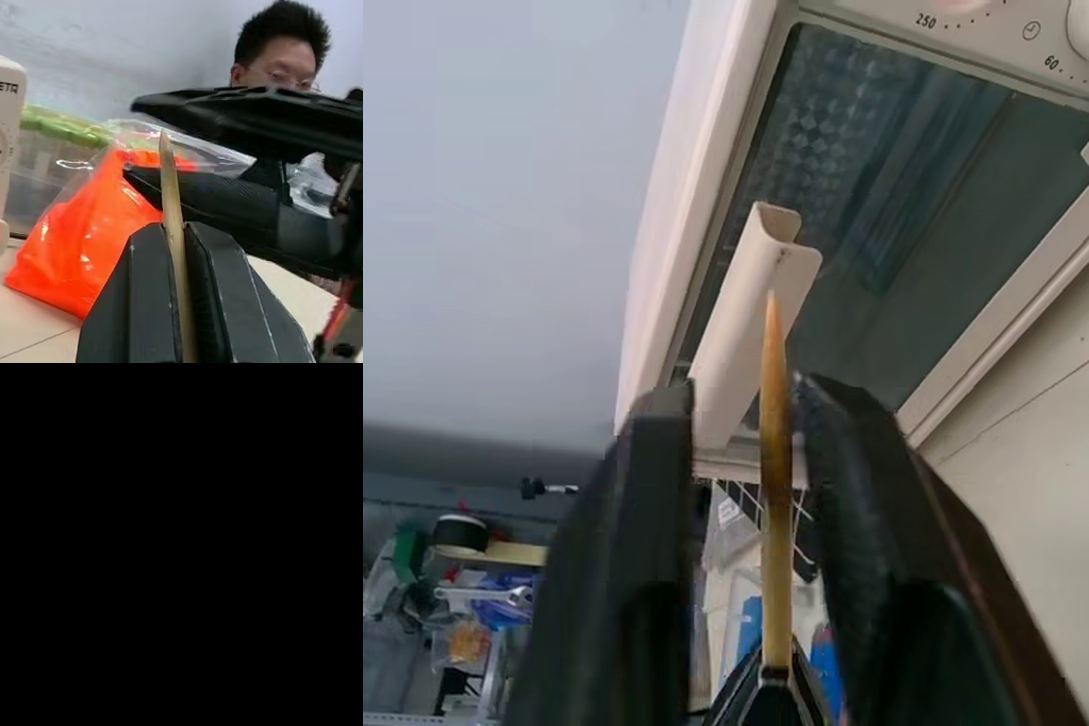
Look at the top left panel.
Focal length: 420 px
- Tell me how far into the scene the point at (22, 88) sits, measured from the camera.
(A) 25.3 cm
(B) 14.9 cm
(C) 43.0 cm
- A
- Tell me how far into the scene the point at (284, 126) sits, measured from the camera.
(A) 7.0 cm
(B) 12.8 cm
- B
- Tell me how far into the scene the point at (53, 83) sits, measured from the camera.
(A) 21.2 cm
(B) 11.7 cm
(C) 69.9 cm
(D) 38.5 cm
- C
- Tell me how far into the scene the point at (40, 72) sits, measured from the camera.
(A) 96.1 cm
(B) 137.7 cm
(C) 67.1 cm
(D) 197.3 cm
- C
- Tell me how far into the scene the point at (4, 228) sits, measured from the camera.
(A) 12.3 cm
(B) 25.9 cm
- B
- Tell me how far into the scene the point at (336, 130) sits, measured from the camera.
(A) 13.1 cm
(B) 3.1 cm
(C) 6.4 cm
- A
